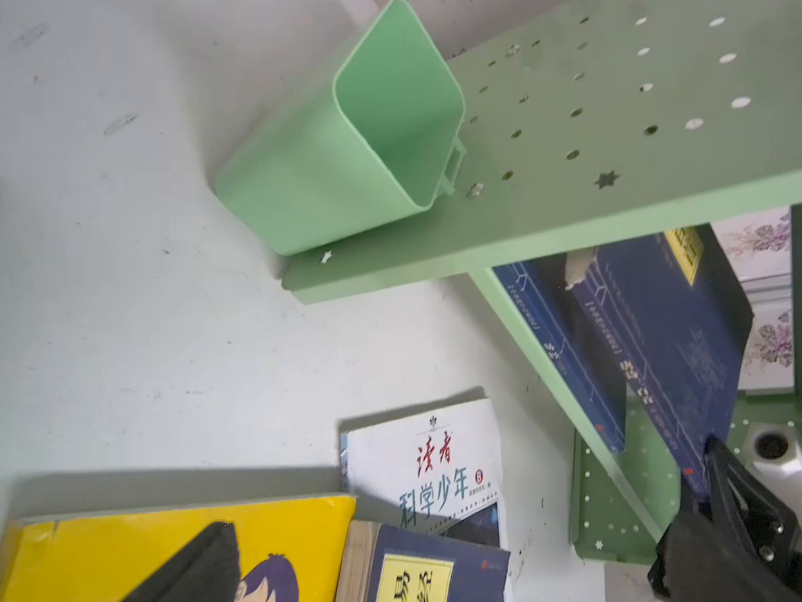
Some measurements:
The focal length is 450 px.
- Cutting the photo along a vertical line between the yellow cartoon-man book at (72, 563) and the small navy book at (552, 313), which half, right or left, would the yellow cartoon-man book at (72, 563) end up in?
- left
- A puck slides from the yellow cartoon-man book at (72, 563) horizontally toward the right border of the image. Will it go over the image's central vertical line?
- yes
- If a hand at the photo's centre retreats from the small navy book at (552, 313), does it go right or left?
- left
